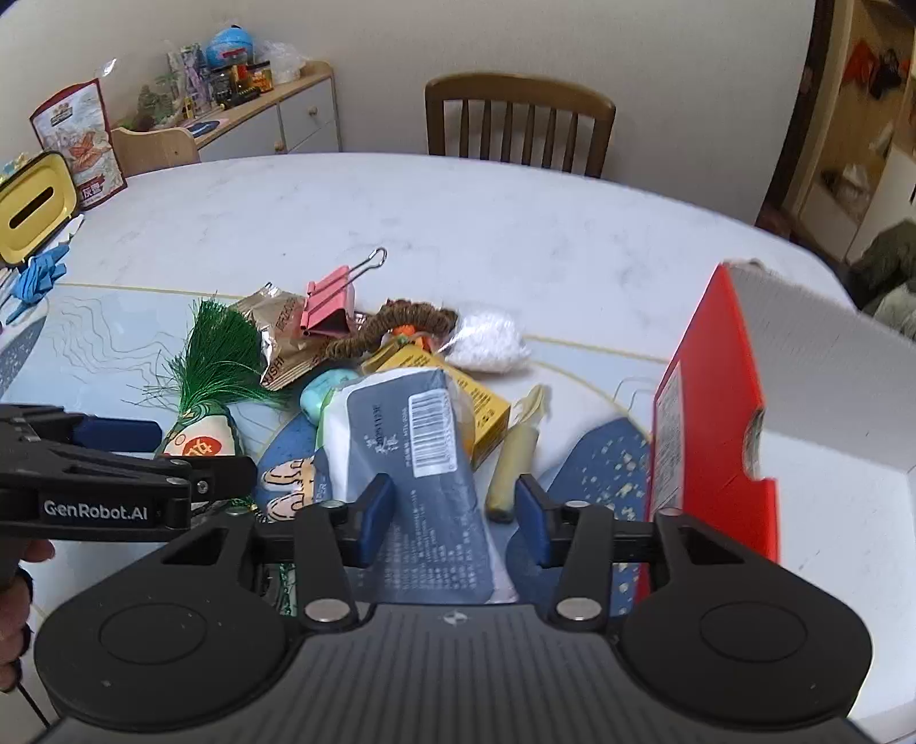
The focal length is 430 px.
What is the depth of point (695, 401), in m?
0.174
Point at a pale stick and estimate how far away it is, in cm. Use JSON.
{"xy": [515, 452], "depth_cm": 20.9}
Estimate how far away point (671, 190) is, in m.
1.020
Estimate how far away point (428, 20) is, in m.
0.788
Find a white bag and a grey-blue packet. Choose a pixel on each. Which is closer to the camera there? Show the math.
White bag: pixel (488, 338), depth: about 25.4 cm
Grey-blue packet: pixel (418, 457), depth: about 15.8 cm
Comparison: 15.8 < 25.4
Answer: grey-blue packet
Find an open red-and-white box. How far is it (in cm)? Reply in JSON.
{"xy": [716, 400], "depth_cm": 15.1}
